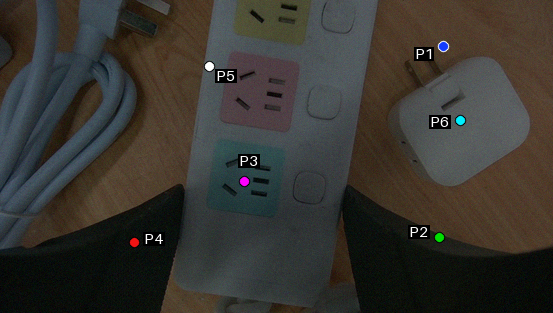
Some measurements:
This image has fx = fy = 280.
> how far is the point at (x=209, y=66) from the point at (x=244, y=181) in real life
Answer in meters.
0.057 metres
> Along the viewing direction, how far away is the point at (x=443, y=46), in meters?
0.165 metres
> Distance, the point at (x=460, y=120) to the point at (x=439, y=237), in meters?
0.100 metres
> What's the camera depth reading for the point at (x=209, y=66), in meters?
0.132 metres
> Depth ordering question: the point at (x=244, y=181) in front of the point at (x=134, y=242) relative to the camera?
Nope
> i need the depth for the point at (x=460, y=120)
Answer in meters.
0.152 metres
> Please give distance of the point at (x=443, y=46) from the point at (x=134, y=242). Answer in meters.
0.189 metres
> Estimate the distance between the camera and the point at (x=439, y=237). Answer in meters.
0.079 metres
